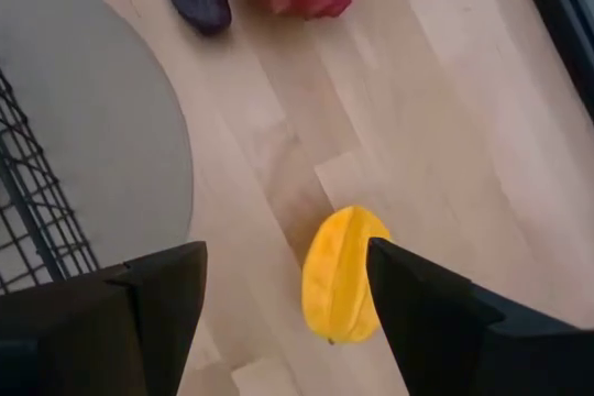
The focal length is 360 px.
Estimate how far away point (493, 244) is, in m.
0.310
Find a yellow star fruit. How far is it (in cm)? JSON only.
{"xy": [341, 274], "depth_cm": 25.2}
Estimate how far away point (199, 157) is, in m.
0.298
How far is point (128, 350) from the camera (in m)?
0.067
